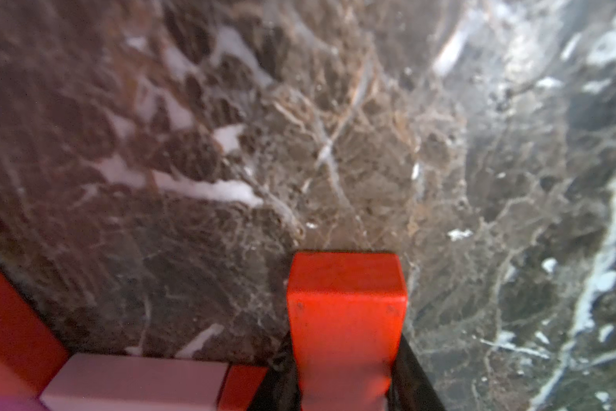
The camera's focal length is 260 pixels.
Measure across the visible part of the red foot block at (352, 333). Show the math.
Physical size ≈ 2.9 cm
Edge pixels: (291, 333), (400, 333)
Size in the image = 400 - 291 = 109 px
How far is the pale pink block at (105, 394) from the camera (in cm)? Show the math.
Physical size ≈ 6.0 cm
Edge pixels: (43, 391), (216, 401)
Size in the image = √((216 - 43)² + (401 - 391)²) = 173 px
Distance = focal length × physical size / size in the image = 260 × 6.0 / 173 = 9.0 cm
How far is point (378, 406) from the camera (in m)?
0.09
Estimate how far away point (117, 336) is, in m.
0.10
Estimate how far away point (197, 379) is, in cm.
9.9
